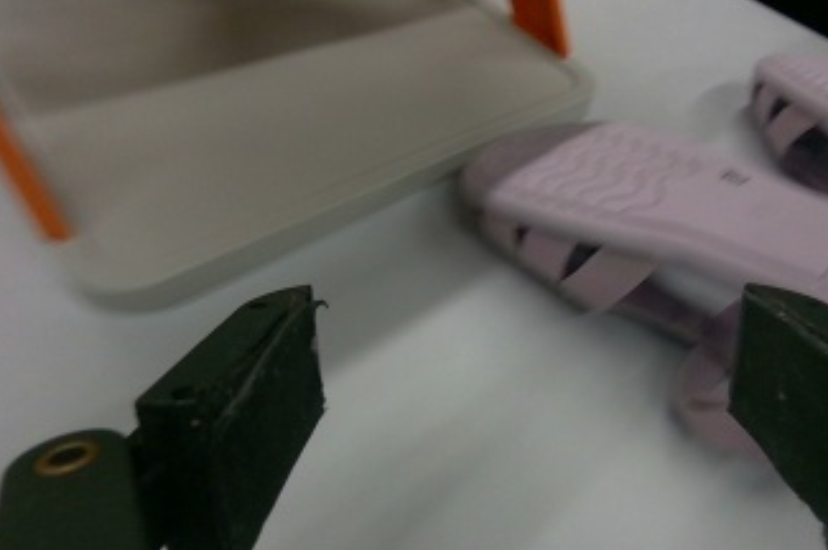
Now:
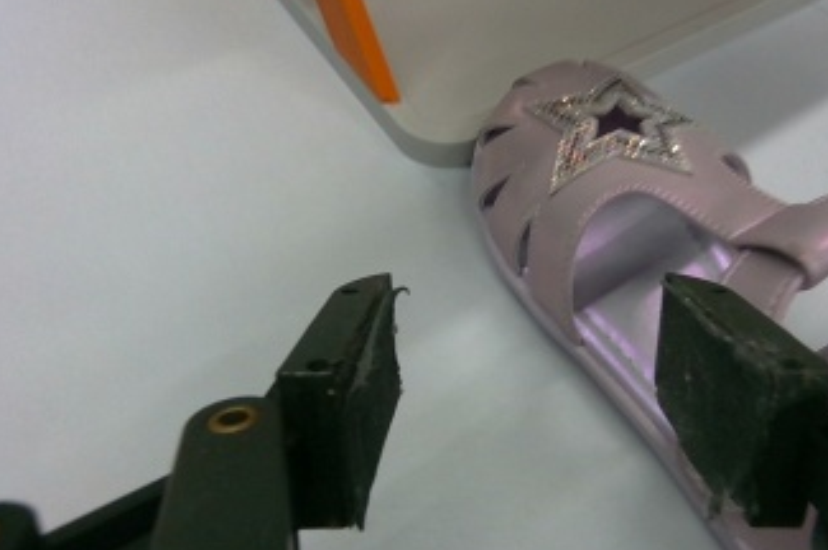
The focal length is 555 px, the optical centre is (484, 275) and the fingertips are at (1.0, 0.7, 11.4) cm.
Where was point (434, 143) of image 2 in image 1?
[120, 287]
